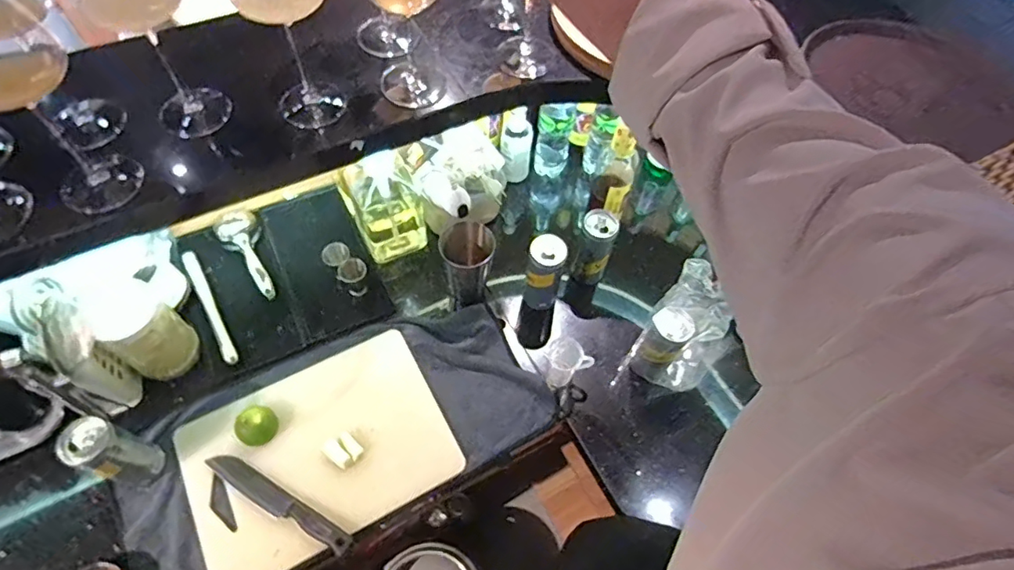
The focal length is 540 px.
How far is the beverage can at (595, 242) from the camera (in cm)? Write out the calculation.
Opposite edges: (604, 209), (587, 285)
Real size ≈ 12.8 cm
Apparent size = sqrt((604 - 587)^2 + (285 - 209)^2) = 78 px
Distance = focal length * real size / apparent size = 540 * 12.8 / 78 = 88.6 cm
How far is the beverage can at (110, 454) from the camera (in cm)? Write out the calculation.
Opposite edges: (59, 433), (164, 468)
Real size ≈ 13.9 cm
Apparent size = sqrt((164 - 59)^2 + (468 - 433)^2) = 111 px
Distance = focal length * real size / apparent size = 540 * 13.9 / 111 = 67.6 cm
